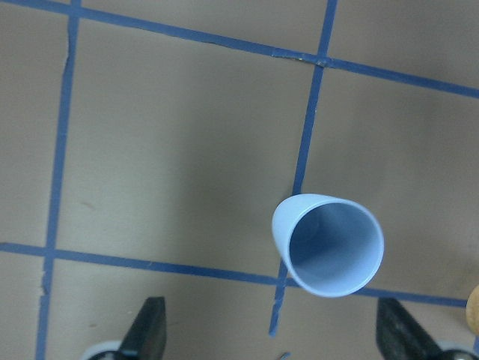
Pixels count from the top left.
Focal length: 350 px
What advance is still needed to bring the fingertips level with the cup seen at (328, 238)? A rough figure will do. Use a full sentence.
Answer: Along the gripper's pointing direction, the cup seen at (328, 238) lies ahead of the fingertips by 185mm.
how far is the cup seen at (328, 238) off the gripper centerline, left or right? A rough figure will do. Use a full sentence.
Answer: The off-center distance of the cup seen at (328, 238) from the gripper centerline is 72mm right.
